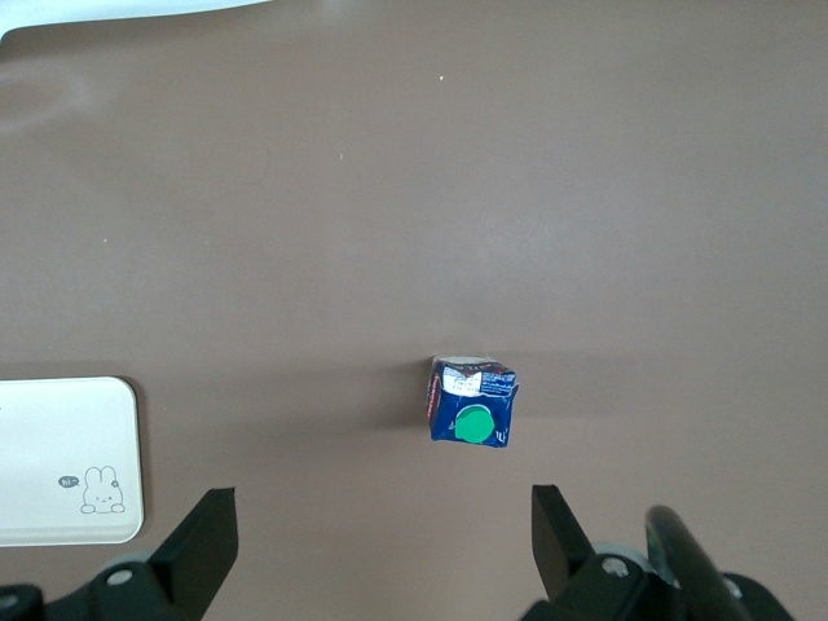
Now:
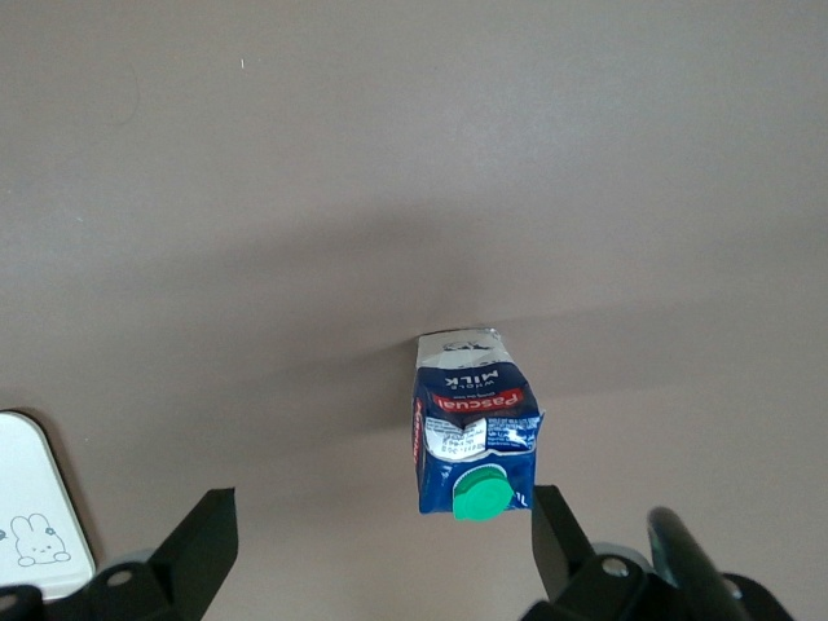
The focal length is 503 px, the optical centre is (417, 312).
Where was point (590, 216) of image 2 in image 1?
[563, 283]
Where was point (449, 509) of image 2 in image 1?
[453, 430]
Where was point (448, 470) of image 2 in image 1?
[455, 403]
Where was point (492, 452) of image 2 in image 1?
[483, 394]
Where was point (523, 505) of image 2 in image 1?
[500, 442]
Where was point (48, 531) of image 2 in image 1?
[113, 483]
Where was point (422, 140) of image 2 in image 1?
[453, 219]
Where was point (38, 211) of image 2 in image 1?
[179, 233]
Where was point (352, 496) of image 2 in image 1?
[364, 482]
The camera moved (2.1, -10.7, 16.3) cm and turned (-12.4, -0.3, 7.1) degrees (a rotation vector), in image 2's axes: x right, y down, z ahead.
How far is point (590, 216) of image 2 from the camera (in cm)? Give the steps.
Match in image 1: (563, 283)
Lens distortion: small
With the camera's turn undone = (563, 283) rotated by (12.4, 0.3, -7.1) degrees = (560, 152)
Parallax in y = 152 - 216 = -64 px
Pixels from centre = 152 - 312 = -160 px
Depth = (focal length × move down - pixels from centre × move ahead) / parallax = (503 × (-10.7) - (-160) × 16.3) / (-64) = (-5382.1 - (-2608)) / (-64) = -2774.1 / (-64) = 43.3 cm
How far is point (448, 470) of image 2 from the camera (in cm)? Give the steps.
Match in image 1: (455, 403)
Lens distortion: small
With the camera's turn undone = (455, 403) rotated by (12.4, 0.3, -7.1) degrees = (461, 288)
Parallax in y = 288 - 470 = -182 px
Pixels from centre = 288 - 312 = -24 px
Depth = (focal length × move down - pixels from centre × move ahead) / parallax = (503 × (-10.7) - (-24) × 16.3) / (-182) = (-5382.1 - (-391.2)) / (-182) = -4990.9 / (-182) = 27.4 cm
